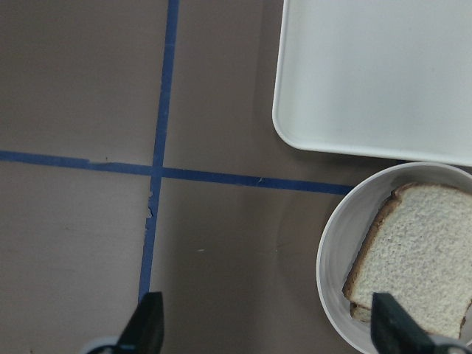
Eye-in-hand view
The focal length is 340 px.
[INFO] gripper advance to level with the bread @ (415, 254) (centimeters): 16
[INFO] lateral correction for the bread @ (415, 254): right
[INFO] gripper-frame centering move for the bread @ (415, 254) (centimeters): right by 15 and down by 3
